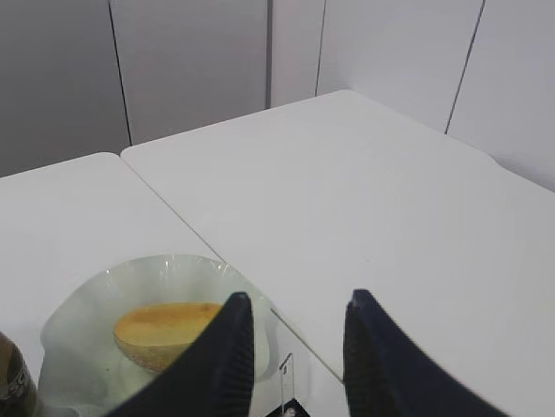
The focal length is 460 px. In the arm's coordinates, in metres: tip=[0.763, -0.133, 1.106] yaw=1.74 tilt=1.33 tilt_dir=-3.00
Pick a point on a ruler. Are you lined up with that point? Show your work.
Ruler: pixel (285, 377)
Going straight down, the gripper lands: below the picture
Offset right in the picture ≈ 0.035 m
Offset up in the picture ≈ 0.191 m
Picture right, in the arm's axes = (cos(yaw), sin(yaw)) = (cos(1.74), sin(1.74)) = (-0.168, 0.986)
Picture up, in the arm's axes = (-sin(yaw), cos(yaw)) = (-0.986, -0.168)
Move = offset right × picture right + offset up × picture up = 0.035 × (-0.168, 0.986) + 0.191 × (-0.986, -0.168) = (-0.194, 0.002) m
Target = tip + move = (0.763, -0.133) + (-0.194, 0.002) = (0.569, -0.131) m
Distance to move = √((-0.194)² + 0.002²) = 0.194 m
Lined up (within 0.02 m)? 0.194 ≥ 0.02, so no
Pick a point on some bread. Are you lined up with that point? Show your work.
Bread: pixel (159, 329)
Going straight down, the gripper lands: below the picture
Offset right in the picture ≈ -0.094 m
Offset up in the picture ≈ 0.200 m
Picture right, in the arm's axes = (cos(yaw), sin(yaw)) = (cos(1.74), sin(1.74)) = (-0.168, 0.986)
Picture up, in the arm's axes = (-sin(yaw), cos(yaw)) = (-0.986, -0.168)
Move = offset right × picture right + offset up × picture up = -0.094 × (-0.168, 0.986) + 0.200 × (-0.986, -0.168) = (-0.181, -0.126) m
Target = tip + move = (0.763, -0.133) + (-0.181, -0.126) = (0.582, -0.259) m
Distance to move = √((-0.181)² + (-0.126)²) = 0.221 m
Lined up (within 0.02 m)? 0.221 ≥ 0.02, so no
